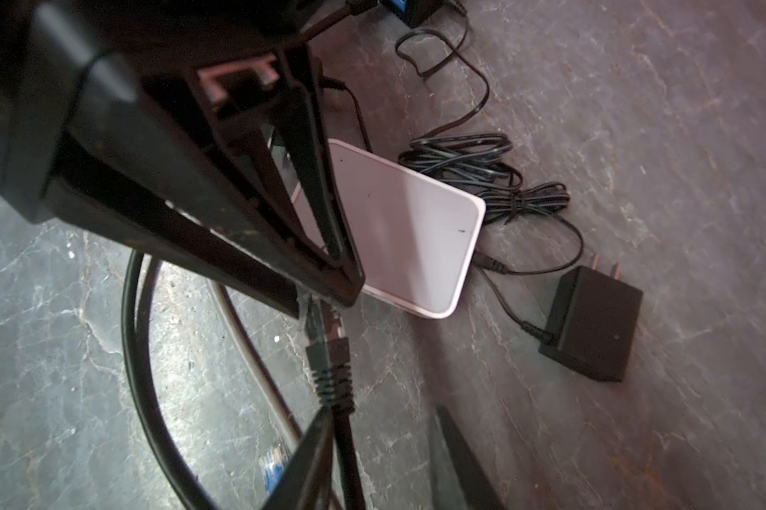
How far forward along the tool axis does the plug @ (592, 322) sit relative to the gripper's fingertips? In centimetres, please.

About 7.0 cm.

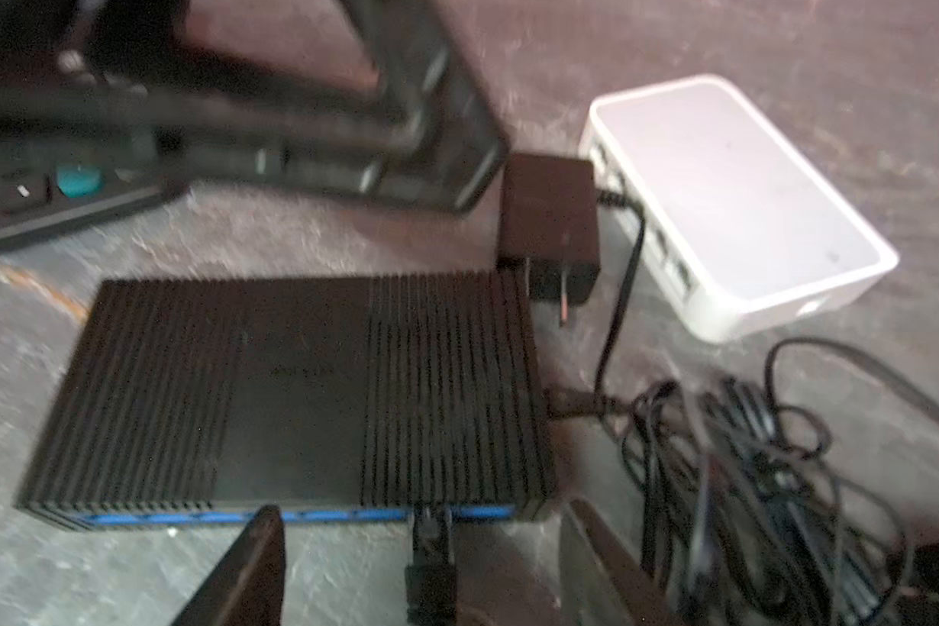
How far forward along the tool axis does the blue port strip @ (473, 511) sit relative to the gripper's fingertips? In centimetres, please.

About 2.9 cm.

